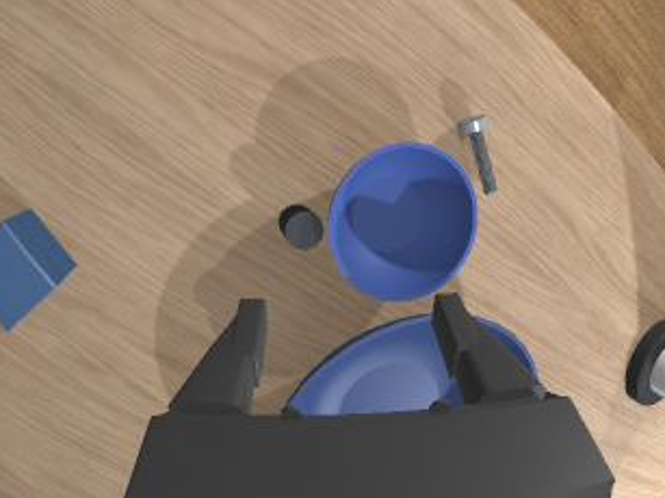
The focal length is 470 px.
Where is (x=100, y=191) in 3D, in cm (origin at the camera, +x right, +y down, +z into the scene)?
(-13.1, -2.9, 24.2)

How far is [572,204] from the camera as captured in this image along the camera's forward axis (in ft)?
1.061

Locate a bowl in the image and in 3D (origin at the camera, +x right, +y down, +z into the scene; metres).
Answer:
(401, 221), at (0.042, -0.016, 0.286)

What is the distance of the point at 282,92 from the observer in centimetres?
25.4

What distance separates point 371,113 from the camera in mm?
269

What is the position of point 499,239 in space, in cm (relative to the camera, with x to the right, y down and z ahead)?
(11.5, -0.4, 31.2)

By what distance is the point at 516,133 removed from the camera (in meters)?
0.297

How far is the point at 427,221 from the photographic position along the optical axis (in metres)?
0.288

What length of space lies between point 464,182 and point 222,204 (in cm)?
13.9

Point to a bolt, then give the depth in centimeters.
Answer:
(479, 152), 28.0 centimeters

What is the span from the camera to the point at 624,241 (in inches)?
13.71

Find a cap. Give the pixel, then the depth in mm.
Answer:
(300, 226), 247 mm

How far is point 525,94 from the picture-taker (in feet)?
0.959

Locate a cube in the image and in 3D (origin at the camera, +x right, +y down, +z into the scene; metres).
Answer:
(16, 267), at (-0.158, 0.015, 0.200)

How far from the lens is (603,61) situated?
1.059 metres
